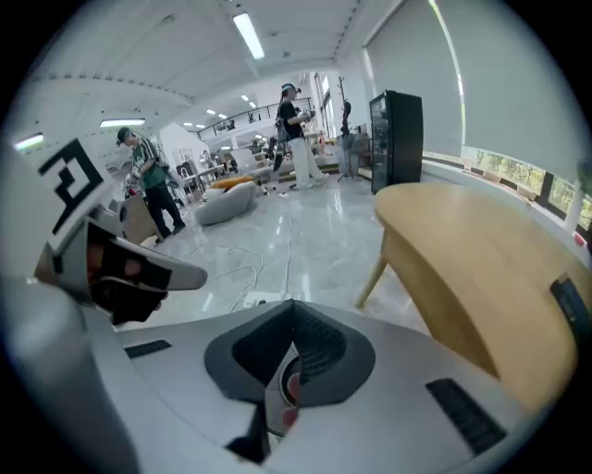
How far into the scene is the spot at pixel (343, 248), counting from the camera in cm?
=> 83.3 centimetres.
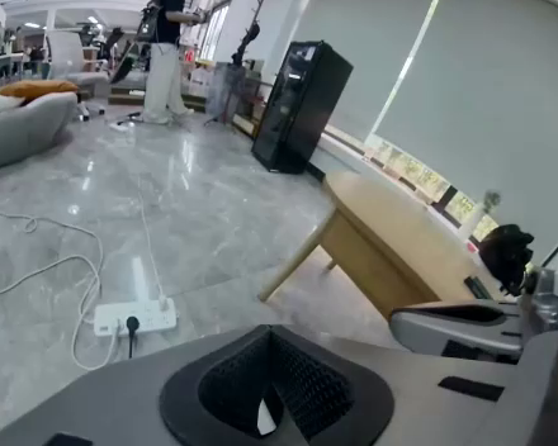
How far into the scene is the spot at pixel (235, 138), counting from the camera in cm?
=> 199.0 centimetres.
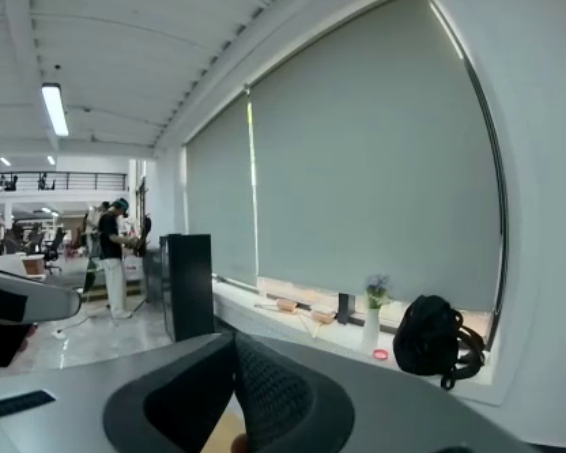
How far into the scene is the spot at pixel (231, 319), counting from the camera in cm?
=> 185.4 centimetres.
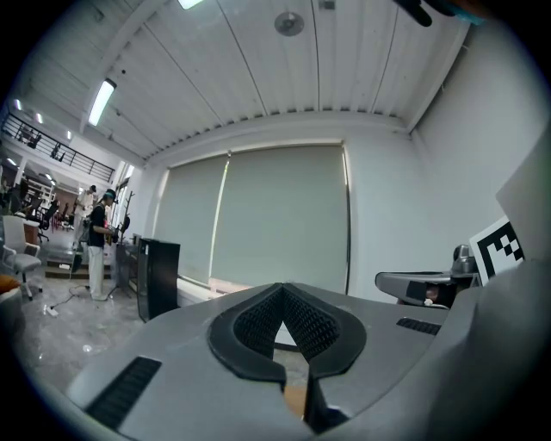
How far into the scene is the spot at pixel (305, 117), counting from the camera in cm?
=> 143.4 centimetres.
